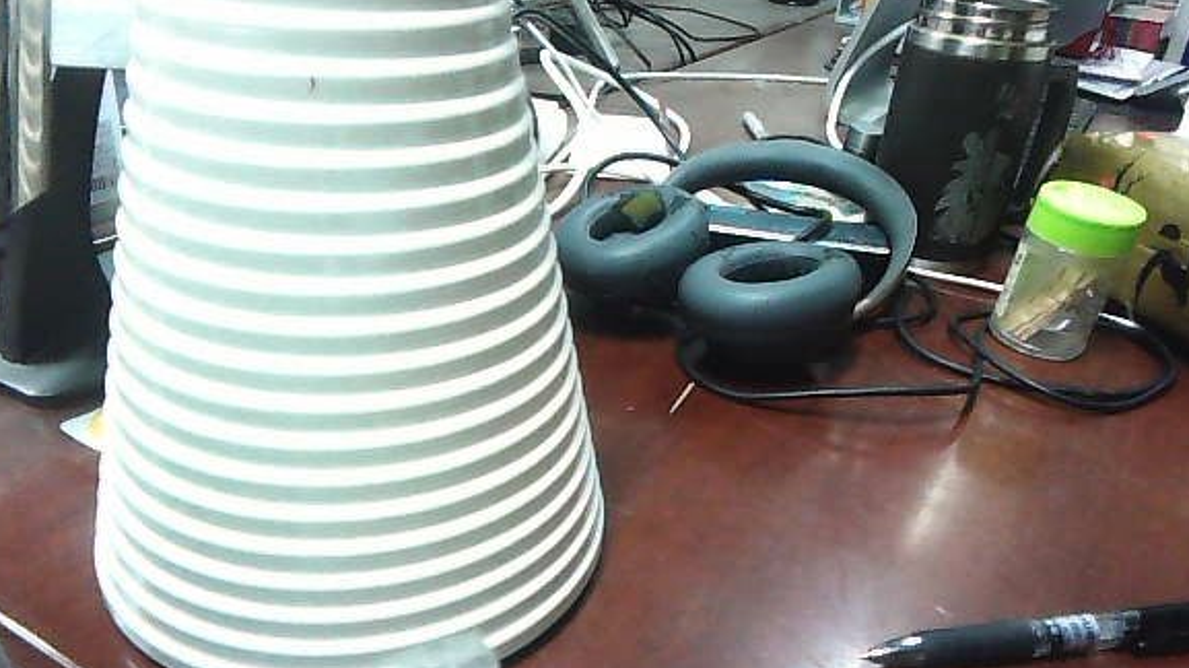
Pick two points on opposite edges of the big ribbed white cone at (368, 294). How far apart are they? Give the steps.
Physical size ≈ 12.6 cm
Opposite edges: (112, 294), (563, 294)
Size in pixels = 563 - 112 = 451 px
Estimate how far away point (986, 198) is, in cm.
55.9
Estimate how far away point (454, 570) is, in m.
0.268
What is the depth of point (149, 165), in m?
0.234
